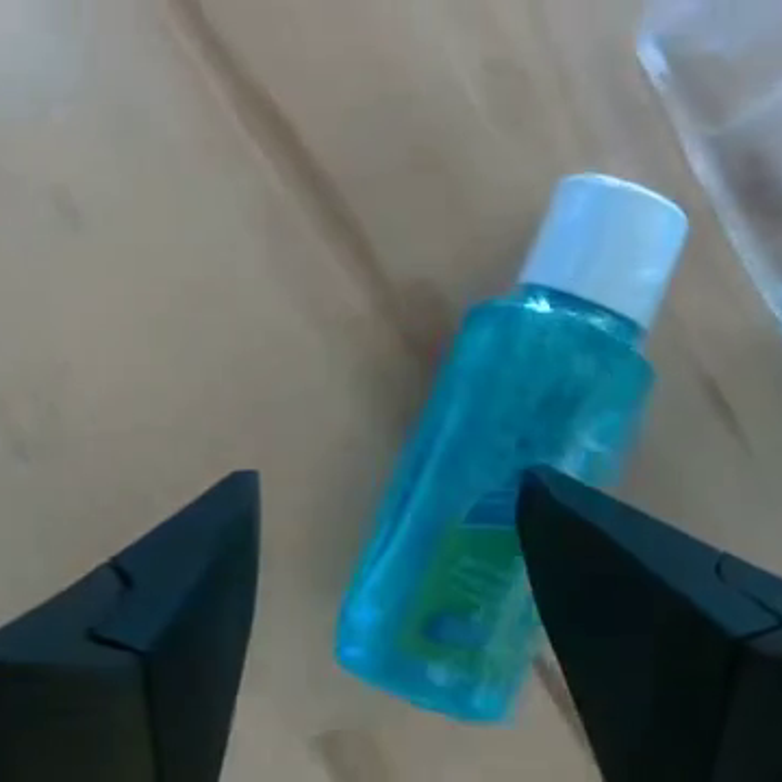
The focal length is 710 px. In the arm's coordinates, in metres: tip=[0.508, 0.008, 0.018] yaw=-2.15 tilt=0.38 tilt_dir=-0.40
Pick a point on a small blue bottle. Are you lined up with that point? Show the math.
Small blue bottle: at (546, 379)
Going straight down, the gripper lands at: (404, 500)
Gap right in the picture ≈ 0.022 m
Gap up in the picture ≈ 0.019 m
Picture right, in the arm's axes = (cos(yaw), sin(yaw)) = (cos(-2.15), sin(-2.15)) = (-0.547, -0.837)
Picture up, in the arm's axes = (-sin(yaw), cos(yaw)) = (0.837, -0.547)
Move = gap right × picture right + gap up × picture up = 0.022 × (-0.547, -0.837) + 0.019 × (0.837, -0.547) = (0.004, -0.029) m
Goal = tip + move = (0.508, 0.008) + (0.004, -0.029) = (0.512, -0.021) m
Length of the move = √(0.004² + (-0.029)²) = 0.029 m
Lined up (within 0.02 m)? 0.029 ≥ 0.02, so no
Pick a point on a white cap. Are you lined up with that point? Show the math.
White cap: at (604, 253)
Going straight down, the gripper lands at: (404, 500)
Gap right in the picture ≈ 0.031 m
Gap up in the picture ≈ 0.040 m
Picture right, in the arm's axes = (cos(yaw), sin(yaw)) = (cos(-2.15), sin(-2.15)) = (-0.547, -0.837)
Picture up, in the arm's axes = (-sin(yaw), cos(yaw)) = (0.837, -0.547)
Move = gap right × picture right + gap up × picture up = 0.031 × (-0.547, -0.837) + 0.040 × (0.837, -0.547) = (0.017, -0.048) m
Goal = tip + move = (0.508, 0.008) + (0.017, -0.048) = (0.525, -0.040) m
Length of the move = √(0.017² + (-0.048)²) = 0.051 m
Lined up (within 0.02 m)? 0.051 ≥ 0.02, so no
